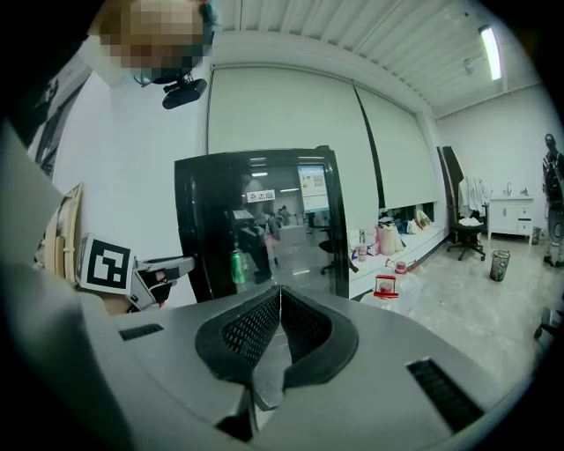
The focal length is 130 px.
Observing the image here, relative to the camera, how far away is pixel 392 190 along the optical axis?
1333 millimetres

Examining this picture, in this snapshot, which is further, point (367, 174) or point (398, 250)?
point (367, 174)

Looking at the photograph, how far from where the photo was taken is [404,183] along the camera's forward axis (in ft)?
4.505

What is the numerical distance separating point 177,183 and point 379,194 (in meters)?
1.734

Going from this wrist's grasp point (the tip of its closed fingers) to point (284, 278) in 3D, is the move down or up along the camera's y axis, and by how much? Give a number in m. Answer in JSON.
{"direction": "down", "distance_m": 0.079}

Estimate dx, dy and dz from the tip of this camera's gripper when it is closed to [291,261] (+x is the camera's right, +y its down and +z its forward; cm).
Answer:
(2.7, 3.6, 19.8)

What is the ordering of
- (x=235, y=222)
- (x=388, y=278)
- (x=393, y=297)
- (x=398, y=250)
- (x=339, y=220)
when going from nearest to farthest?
(x=235, y=222)
(x=339, y=220)
(x=393, y=297)
(x=388, y=278)
(x=398, y=250)

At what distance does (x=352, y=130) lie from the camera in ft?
3.998

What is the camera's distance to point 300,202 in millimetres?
301

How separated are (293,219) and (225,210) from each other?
0.149m

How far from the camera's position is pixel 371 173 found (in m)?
1.284

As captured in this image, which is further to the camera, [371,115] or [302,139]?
[371,115]

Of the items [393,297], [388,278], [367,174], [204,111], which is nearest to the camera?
[393,297]

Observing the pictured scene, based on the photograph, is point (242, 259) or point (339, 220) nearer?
point (242, 259)

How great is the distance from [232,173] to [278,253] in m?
0.204

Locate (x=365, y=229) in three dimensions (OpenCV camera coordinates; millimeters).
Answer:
(845, 63, 1238)

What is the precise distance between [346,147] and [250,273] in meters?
1.480

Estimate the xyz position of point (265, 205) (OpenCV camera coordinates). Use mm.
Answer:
(-37, -38, 285)

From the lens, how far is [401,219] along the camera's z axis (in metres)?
1.629

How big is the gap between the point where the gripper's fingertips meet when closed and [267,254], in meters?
0.187

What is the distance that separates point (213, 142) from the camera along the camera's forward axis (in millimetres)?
904

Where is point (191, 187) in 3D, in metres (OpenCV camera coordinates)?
(-0.193, -0.077, 0.245)

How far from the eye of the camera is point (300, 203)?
302 millimetres

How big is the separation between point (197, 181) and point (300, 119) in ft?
4.147

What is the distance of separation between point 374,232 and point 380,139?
120.7cm

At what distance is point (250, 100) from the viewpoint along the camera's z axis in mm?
954

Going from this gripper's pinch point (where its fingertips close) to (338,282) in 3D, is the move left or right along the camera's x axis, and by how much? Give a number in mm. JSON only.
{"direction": "right", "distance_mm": 161}
